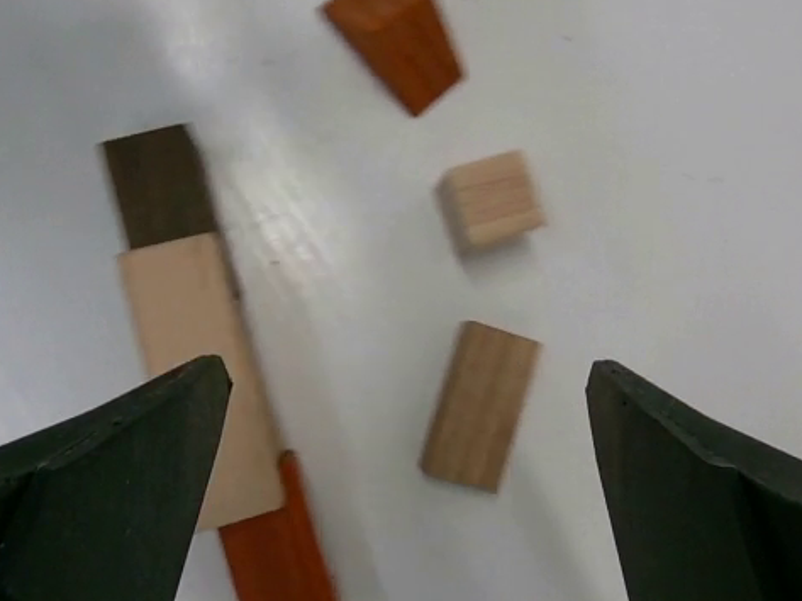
Drawing a vertical divider line midway between the tan-brown block located at (187, 318) and the tan cube located at (489, 196), which side of it is the tan cube located at (489, 196) on, left or right? -> right
To decrease the gap between the tan-brown block located at (187, 318) and the brown block located at (387, 14) by moving only the tan-brown block located at (187, 318), do I sweep it left or right in the image? -> right
